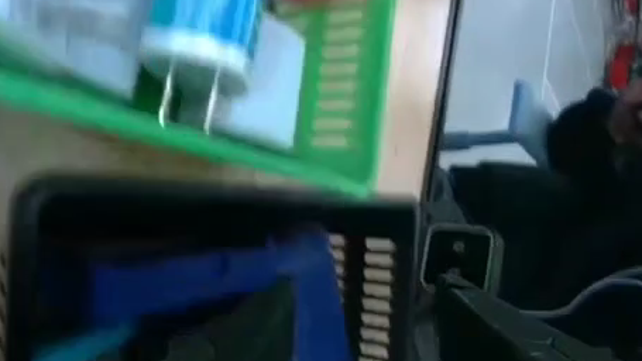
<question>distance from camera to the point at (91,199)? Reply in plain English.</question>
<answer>The distance between the lens and the point at (91,199) is 4 in.</answer>
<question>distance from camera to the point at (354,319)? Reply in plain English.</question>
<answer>The distance between the lens and the point at (354,319) is 8 in.</answer>
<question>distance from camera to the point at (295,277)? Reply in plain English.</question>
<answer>The distance between the lens and the point at (295,277) is 7 in.</answer>
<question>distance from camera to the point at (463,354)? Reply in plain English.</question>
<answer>The distance between the lens and the point at (463,354) is 3 in.</answer>
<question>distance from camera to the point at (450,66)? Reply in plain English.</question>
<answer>The distance between the lens and the point at (450,66) is 14 in.</answer>
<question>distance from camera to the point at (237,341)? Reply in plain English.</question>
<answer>The distance between the lens and the point at (237,341) is 3 in.</answer>
